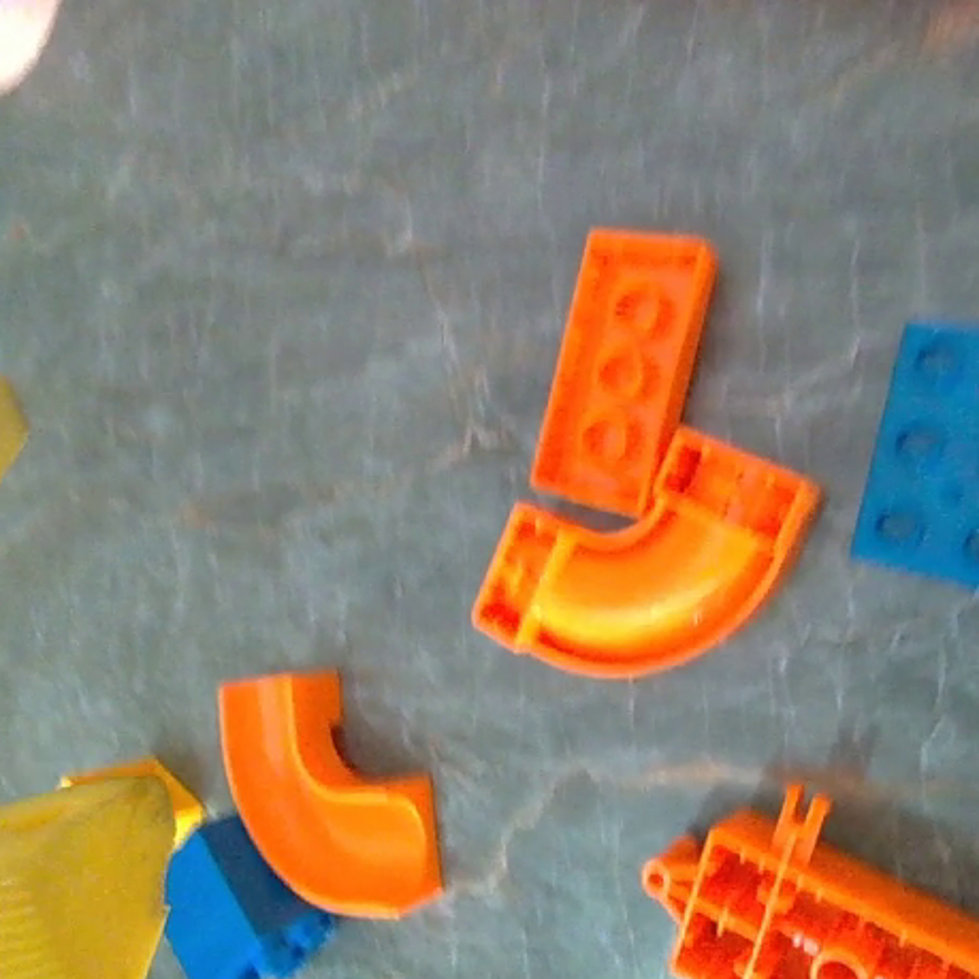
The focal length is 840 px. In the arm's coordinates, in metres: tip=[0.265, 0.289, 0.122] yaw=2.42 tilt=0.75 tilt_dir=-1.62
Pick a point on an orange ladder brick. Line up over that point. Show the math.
Orange ladder brick: pixel (860, 939)
Where the gripper would land: (832, 710)
Gap right in the picture: about 0.009 m
Gap up in the picture: about -0.042 m
Picture right, in the arm's axes = (cos(yaw), sin(yaw)) = (cos(2.42), sin(2.42)) = (-0.751, 0.661)
Picture up, in the arm's axes = (-sin(yaw), cos(yaw)) = (-0.661, -0.751)
Move = gap right * picture right + gap up * picture up = 0.009 * (-0.751, 0.661) + (-0.042) * (-0.661, -0.751) = (0.021, 0.037) m
New position = tip + move = (0.265, 0.289) + (0.021, 0.037) = (0.286, 0.326) m
Length of the move = sqrt(0.021^2 + 0.037^2) = 0.043 m
Lined up already (within 0.02 m)? 0.043 >= 0.02, so no
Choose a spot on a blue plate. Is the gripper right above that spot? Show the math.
Blue plate: pixel (967, 455)
Where the gripper would land: (832, 710)
Gap right in the picture: about 0.032 m
Gap up in the picture: about 0.051 m
Picture right, in the arm's axes = (cos(yaw), sin(yaw)) = (cos(2.42), sin(2.42)) = (-0.751, 0.661)
Picture up, in the arm's axes = (-sin(yaw), cos(yaw)) = (-0.661, -0.751)
Move = gap right * picture right + gap up * picture up = 0.032 * (-0.751, 0.661) + 0.051 * (-0.661, -0.751) = (-0.058, -0.017) m
New position = tip + move = (0.265, 0.289) + (-0.058, -0.017) = (0.207, 0.272) m
Length of the move = sqrt((-0.058)^2 + (-0.017)^2) = 0.060 m
Lined up (within 0.02 m)? 0.060 >= 0.02, so no
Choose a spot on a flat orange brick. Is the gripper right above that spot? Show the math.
Flat orange brick: pixel (626, 374)
Where the gripper would land: (832, 710)
Gap right in the picture: about -0.043 m
Gap up in the picture: about 0.079 m
Picture right, in the arm's axes = (cos(yaw), sin(yaw)) = (cos(2.42), sin(2.42)) = (-0.751, 0.661)
Picture up, in the arm's axes = (-sin(yaw), cos(yaw)) = (-0.661, -0.751)
Move = gap right * picture right + gap up * picture up = -0.043 * (-0.751, 0.661) + 0.079 * (-0.661, -0.751) = (-0.020, -0.088) m
New position = tip + move = (0.265, 0.289) + (-0.020, -0.088) = (0.245, 0.201) m
Length of the move = sqrt((-0.020)^2 + (-0.088)^2) = 0.090 m
Lined up (within 0.02 m)? 0.090 >= 0.02, so no
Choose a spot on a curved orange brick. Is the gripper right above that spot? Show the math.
Curved orange brick: pixel (647, 566)
Where the gripper would land: (832, 710)
Gap right in the picture: about -0.038 m
Gap up in the picture: about 0.032 m
Picture right, in the arm's axes = (cos(yaw), sin(yaw)) = (cos(2.42), sin(2.42)) = (-0.751, 0.661)
Picture up, in the arm's axes = (-sin(yaw), cos(yaw)) = (-0.661, -0.751)
Move = gap right * picture right + gap up * picture up = -0.038 * (-0.751, 0.661) + 0.032 * (-0.661, -0.751) = (0.007, -0.049) m
New position = tip + move = (0.265, 0.289) + (0.007, -0.049) = (0.272, 0.240) m
Length of the move = sqrt(0.007^2 + (-0.049)^2) = 0.049 m
Lined up (within 0.02 m)? 0.049 >= 0.02, so no
